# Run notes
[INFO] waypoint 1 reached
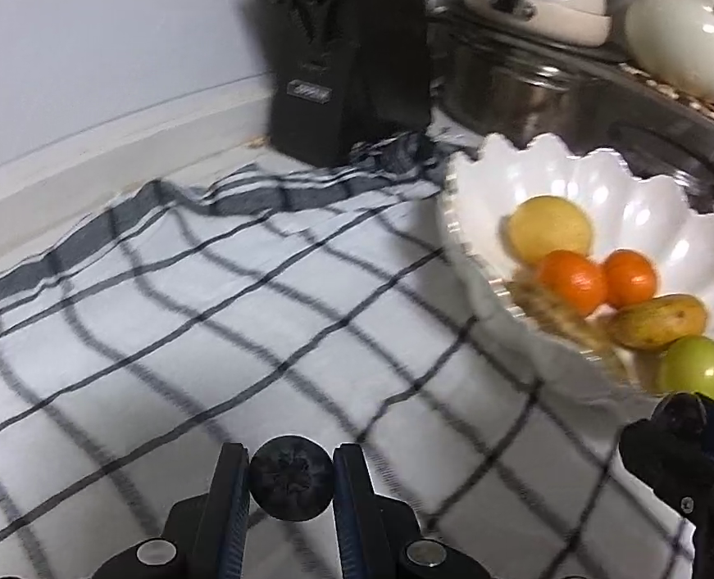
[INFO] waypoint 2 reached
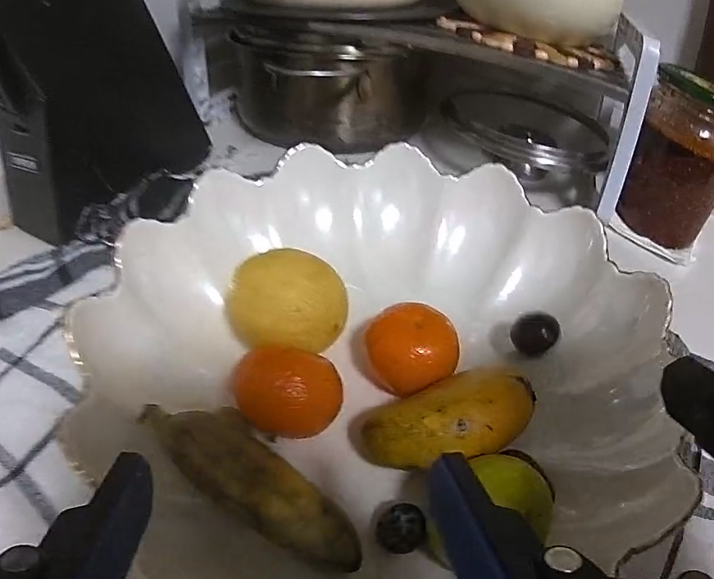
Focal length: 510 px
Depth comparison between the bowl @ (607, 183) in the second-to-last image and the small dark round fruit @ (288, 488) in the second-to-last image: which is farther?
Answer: the bowl
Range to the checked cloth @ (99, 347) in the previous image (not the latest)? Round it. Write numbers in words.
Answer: twenty-seven centimetres
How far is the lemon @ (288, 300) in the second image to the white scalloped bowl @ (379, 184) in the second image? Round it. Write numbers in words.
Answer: twelve centimetres
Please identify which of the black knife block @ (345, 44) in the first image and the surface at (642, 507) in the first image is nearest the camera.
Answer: the surface at (642, 507) in the first image
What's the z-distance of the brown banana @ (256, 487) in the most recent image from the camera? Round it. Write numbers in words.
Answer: seventeen centimetres
